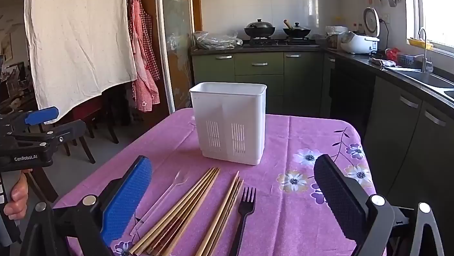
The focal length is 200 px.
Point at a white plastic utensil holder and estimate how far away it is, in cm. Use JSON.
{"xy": [230, 123], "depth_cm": 37.8}
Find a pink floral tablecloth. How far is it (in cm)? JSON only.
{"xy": [297, 230], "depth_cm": 24.2}
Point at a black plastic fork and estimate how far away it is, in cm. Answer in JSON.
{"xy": [240, 227], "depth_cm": 26.0}
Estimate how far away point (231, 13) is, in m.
2.182
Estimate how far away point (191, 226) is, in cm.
26.6
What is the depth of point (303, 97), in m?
1.920
